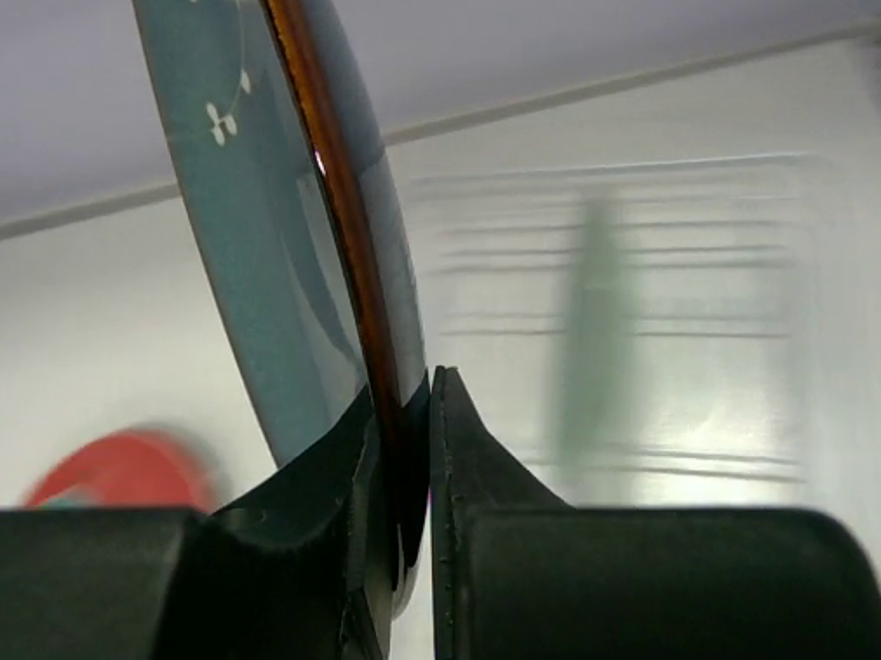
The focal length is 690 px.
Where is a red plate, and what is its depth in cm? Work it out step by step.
Location: (126, 472)
Opposite edges: (55, 464), (216, 469)
Span in the image = sqrt((216 - 55)**2 + (469 - 464)**2) = 161 px
Physical span ~ 14.7 cm
Depth = focal length * physical span / span in the image = 690 * 14.7 / 161 = 63.0 cm
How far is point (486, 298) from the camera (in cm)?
60.7
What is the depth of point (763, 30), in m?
0.65
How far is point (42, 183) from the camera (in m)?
0.84
